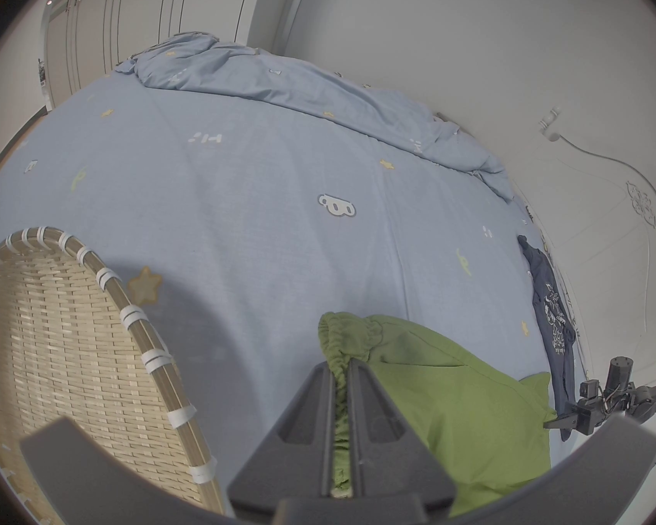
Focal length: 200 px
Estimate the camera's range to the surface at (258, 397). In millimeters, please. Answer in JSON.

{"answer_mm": 131}

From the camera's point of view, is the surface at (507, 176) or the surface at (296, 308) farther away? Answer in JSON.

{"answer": "surface at (507, 176)"}

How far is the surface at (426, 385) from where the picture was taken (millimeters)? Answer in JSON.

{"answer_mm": 153}

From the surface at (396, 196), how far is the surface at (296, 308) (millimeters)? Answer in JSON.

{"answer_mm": 253}

